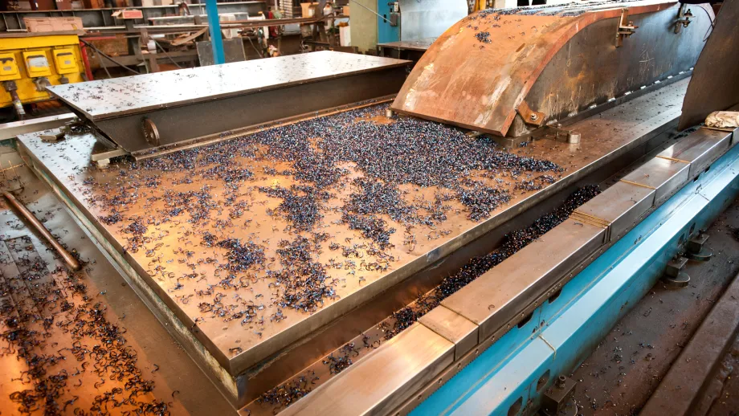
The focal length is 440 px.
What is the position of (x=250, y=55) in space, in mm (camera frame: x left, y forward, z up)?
(2119, 7867, 2718)

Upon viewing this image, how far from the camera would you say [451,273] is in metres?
1.38

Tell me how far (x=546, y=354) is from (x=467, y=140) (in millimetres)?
987

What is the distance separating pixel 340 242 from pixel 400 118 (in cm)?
121

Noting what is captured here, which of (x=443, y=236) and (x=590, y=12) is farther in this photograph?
(x=590, y=12)

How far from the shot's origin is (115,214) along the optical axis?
1.45 m

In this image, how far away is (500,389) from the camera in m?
1.19

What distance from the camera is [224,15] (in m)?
8.88

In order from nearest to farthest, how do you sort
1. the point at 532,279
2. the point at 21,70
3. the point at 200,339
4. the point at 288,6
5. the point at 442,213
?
the point at 200,339, the point at 532,279, the point at 442,213, the point at 21,70, the point at 288,6

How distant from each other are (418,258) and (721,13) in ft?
7.04

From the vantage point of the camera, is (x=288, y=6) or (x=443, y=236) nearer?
(x=443, y=236)

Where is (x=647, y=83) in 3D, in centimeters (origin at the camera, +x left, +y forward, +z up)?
(-170, 270, 76)

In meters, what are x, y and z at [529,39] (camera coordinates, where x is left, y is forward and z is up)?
(-0.74, 2.03, 0.77)

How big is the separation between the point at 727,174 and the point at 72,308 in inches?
124

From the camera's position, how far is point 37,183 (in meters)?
2.28

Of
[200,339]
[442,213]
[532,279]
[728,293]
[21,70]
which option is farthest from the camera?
[21,70]

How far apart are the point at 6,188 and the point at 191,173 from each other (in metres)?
1.19

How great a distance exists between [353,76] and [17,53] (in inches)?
146

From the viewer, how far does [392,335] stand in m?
1.20

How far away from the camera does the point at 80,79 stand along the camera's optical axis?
186 inches

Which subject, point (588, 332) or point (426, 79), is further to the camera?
point (426, 79)

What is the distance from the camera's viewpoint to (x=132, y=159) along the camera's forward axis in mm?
1962

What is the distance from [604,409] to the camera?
1.58m
